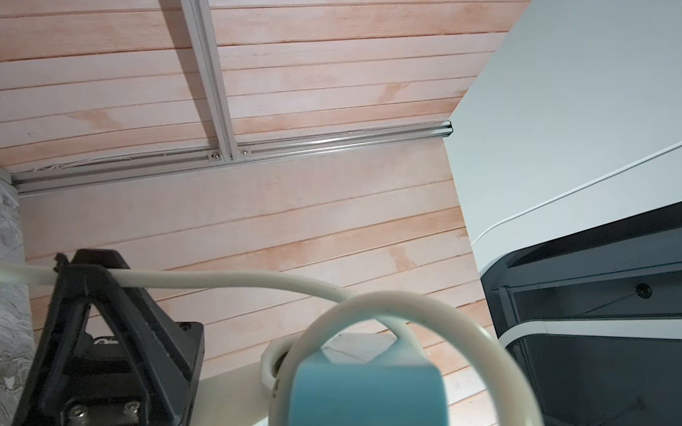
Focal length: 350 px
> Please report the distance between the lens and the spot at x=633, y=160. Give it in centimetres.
Its depth is about 140.1 cm.
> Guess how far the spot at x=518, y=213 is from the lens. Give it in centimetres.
It's about 207.5 cm away.
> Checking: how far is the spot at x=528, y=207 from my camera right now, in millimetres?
Roughly 1985 mm.
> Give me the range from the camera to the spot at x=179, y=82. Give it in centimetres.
Around 61.1 cm.
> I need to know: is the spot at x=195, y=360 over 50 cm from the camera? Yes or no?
no
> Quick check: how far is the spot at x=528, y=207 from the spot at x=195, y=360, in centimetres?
Looks like 215.4 cm.
